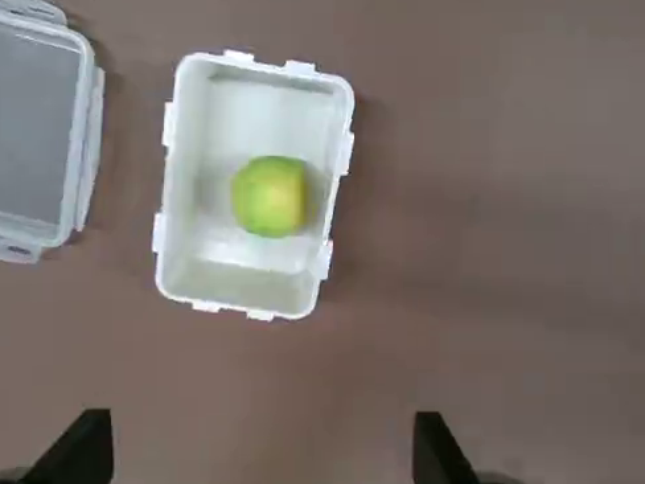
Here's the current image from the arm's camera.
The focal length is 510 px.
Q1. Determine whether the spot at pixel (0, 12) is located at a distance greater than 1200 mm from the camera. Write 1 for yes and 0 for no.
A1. 0

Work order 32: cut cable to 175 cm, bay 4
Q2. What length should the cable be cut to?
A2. 175 cm

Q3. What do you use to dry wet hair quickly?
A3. A hair dryer

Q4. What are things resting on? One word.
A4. Table

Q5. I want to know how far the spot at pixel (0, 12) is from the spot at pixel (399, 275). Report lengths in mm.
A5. 485 mm

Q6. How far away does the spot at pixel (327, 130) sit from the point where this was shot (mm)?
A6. 532 mm

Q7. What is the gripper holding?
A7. The gripper isn't holding anything.

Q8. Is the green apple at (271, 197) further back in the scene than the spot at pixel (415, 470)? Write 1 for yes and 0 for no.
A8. 1

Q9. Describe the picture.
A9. A round yellow-green fruit sits in an open white plastic container on a brown surface, with a clear lid to the left and two black gripper fingers at the bottom.

